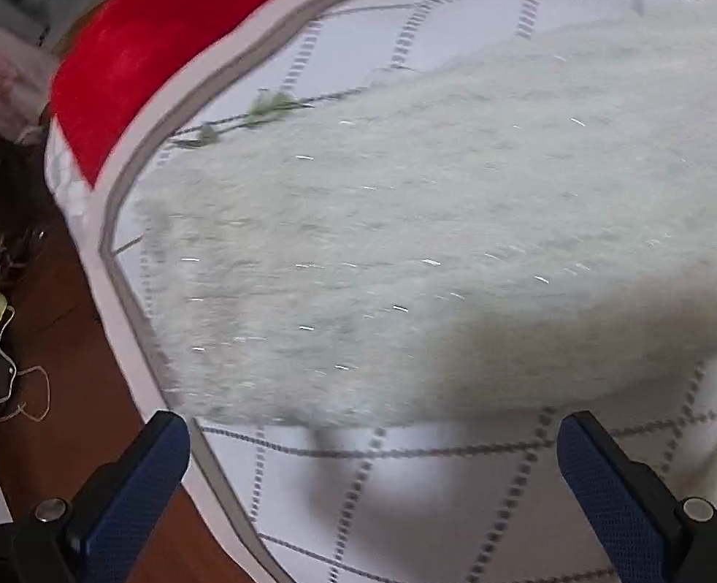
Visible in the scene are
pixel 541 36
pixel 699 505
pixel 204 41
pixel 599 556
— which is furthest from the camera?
pixel 204 41

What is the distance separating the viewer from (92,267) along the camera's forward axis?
0.26 m

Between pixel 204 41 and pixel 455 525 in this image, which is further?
pixel 204 41

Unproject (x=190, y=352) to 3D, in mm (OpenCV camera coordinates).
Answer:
(-81, 30, 203)

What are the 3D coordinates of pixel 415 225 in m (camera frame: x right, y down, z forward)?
(0.022, -0.025, 0.170)

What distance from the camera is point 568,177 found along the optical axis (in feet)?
0.50

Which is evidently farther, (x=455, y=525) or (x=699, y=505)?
(x=455, y=525)

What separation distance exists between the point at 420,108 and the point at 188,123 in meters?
0.13

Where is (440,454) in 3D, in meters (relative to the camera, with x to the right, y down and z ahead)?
(0.030, 0.060, 0.153)

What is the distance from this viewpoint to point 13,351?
1.15m

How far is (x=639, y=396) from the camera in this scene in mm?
133

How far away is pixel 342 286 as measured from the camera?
0.18 meters

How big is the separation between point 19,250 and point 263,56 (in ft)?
4.58

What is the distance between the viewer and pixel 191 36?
9.52 inches

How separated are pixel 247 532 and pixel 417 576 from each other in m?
0.09

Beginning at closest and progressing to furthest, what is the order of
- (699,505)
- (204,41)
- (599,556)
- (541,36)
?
(699,505) < (599,556) < (541,36) < (204,41)

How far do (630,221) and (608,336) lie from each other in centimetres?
4.4

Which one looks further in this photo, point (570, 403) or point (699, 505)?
point (570, 403)

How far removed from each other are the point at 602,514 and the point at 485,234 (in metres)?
0.11

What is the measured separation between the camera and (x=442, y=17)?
191 mm

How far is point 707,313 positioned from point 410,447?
0.401ft

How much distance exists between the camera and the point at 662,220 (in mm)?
137

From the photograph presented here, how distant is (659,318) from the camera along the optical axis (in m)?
0.13
